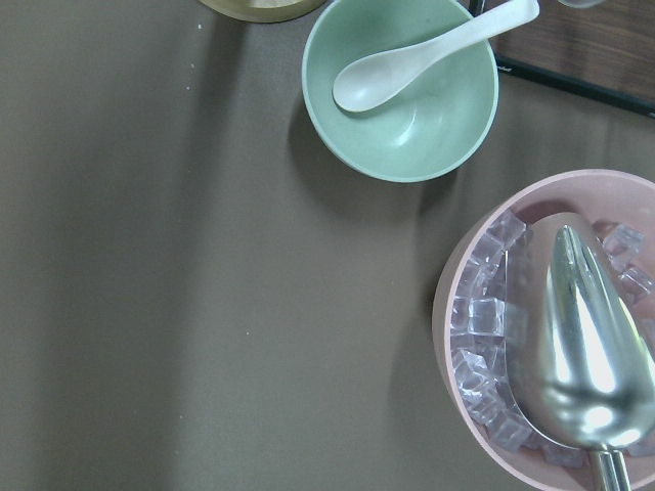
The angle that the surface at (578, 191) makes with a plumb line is 20°.
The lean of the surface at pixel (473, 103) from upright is 31°.
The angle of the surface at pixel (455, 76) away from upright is 33°.
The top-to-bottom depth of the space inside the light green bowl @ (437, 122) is 0.051 m.
